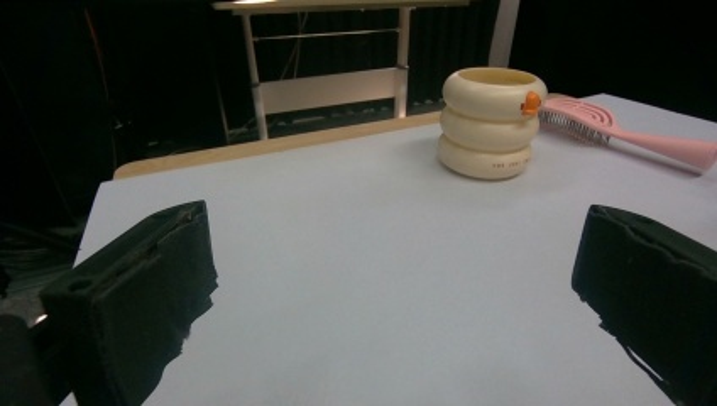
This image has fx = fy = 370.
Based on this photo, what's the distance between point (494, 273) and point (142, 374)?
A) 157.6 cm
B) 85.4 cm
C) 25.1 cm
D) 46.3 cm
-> C
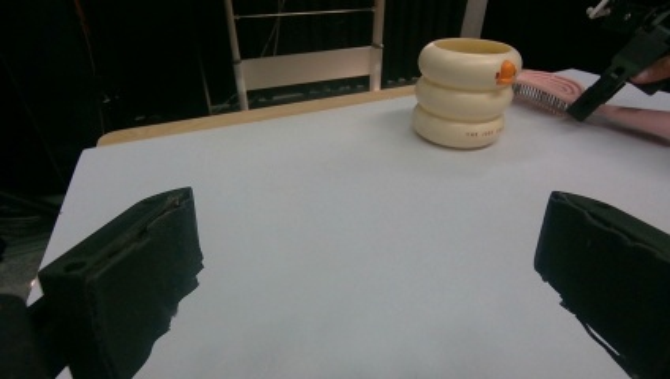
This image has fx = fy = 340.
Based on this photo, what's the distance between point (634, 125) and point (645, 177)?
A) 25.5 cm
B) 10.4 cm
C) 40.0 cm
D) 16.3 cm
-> B
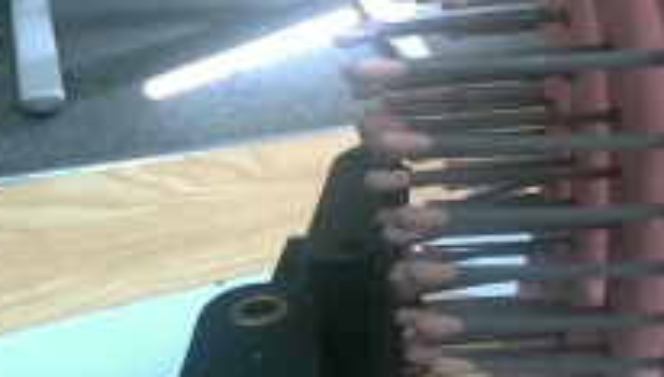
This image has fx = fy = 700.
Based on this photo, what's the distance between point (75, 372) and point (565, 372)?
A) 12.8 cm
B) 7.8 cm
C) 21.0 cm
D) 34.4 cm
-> C
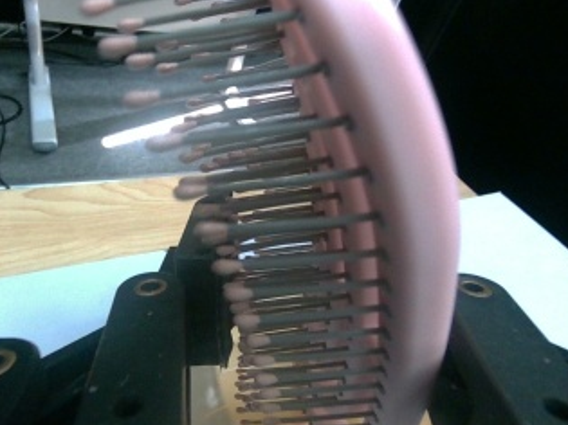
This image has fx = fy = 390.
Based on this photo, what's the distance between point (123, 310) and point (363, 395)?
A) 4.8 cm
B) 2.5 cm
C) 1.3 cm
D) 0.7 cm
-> A
